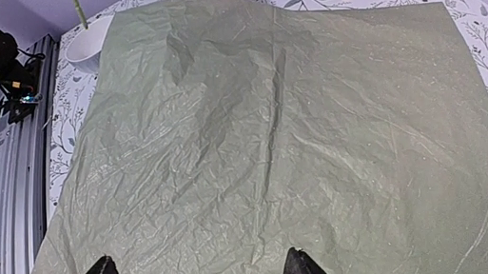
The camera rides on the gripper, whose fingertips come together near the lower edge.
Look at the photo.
the sheet located at (252, 130) ahead of fingertips along the tool axis ... 0.244 m.
the sheet located at (252, 130) left/right of gripper ... Right.
